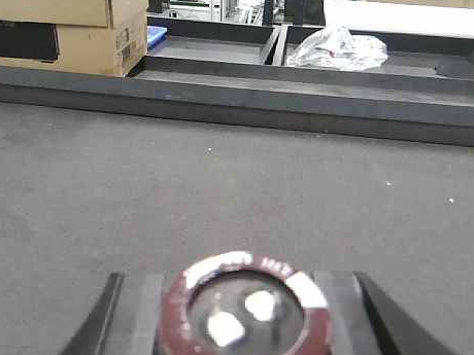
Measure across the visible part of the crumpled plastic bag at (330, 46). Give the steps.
True size ≈ 28.2 cm
Endpoints: (299, 44), (386, 51)
Size in the image = √((386 - 299)² + (51 - 44)²) = 87 px
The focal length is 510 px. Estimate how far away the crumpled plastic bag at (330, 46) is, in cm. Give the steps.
Distance from the camera = focal length · true size / size in the image = 510 · 28.2 / 87 = 165.3 cm
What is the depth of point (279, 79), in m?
1.245
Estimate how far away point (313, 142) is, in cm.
93.9
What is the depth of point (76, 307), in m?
0.553
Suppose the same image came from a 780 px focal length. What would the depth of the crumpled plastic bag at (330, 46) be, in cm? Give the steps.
Distance from the camera = focal length · true size / size in the image = 780 · 28.2 / 87 = 252.8 cm
